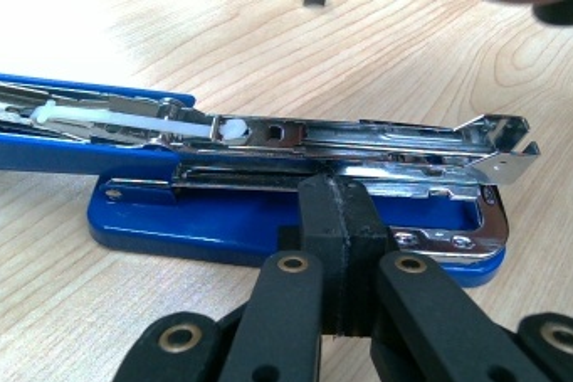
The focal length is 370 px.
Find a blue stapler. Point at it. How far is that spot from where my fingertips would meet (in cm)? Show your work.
Where the fingertips would meet: pixel (325, 208), depth ≈ 11.2 cm
Blue stapler: pixel (202, 172), depth ≈ 10.5 cm
Forward = object depth - fingertip depth = 10.5 - 11.2 = -0.7 cm
Right of the fingertips ≈ -3.6 cm
Down from the fingertips ≈ -1.1 cm
Straight-line distance = sqrt(forward^2 + right^2 + down^2) = sqrt((-0.7)^2 + (-3.6)^2 + (-1.1)^2) = 3.8 cm
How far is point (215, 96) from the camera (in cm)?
15.8
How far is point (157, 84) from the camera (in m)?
0.159
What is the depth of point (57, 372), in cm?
9.4
